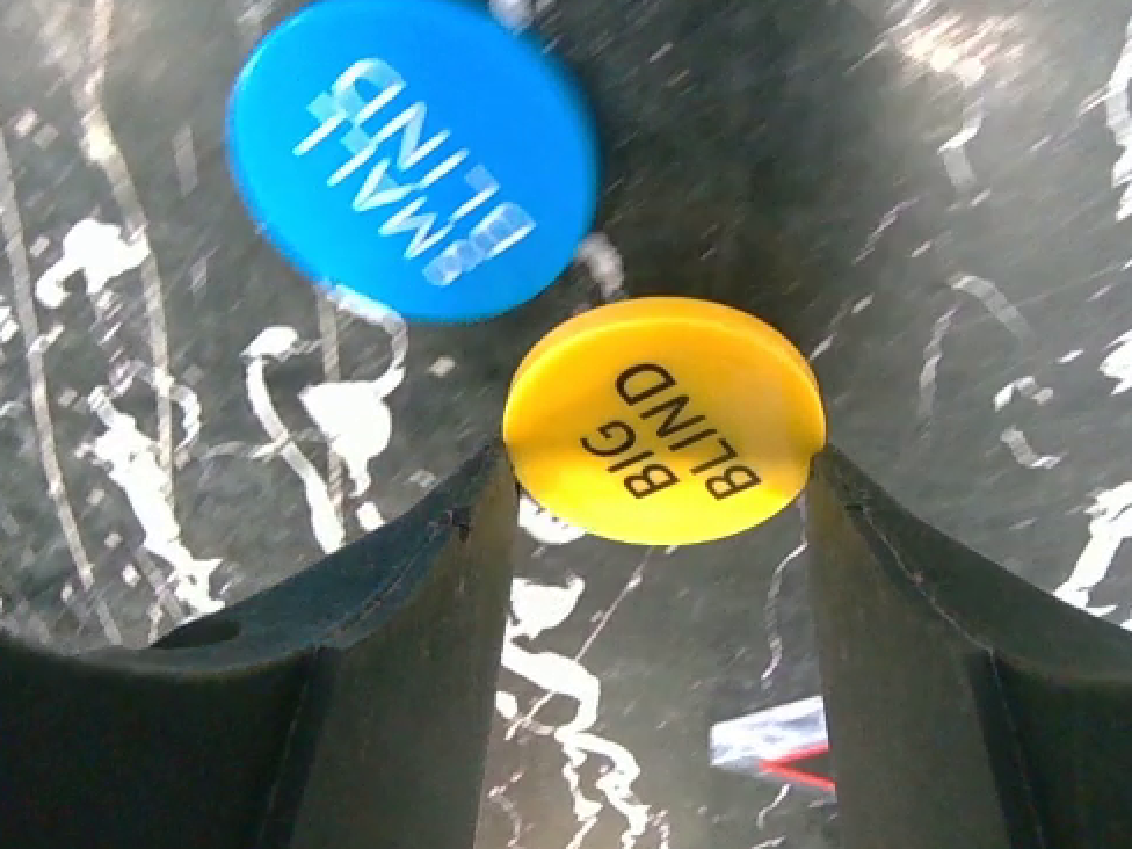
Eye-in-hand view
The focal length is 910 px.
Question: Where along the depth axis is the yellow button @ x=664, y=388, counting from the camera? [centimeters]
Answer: roughly 13.5 cm

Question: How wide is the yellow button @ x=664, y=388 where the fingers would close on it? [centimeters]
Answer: roughly 4.9 cm

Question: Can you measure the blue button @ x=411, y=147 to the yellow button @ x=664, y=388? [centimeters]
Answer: roughly 4.9 cm

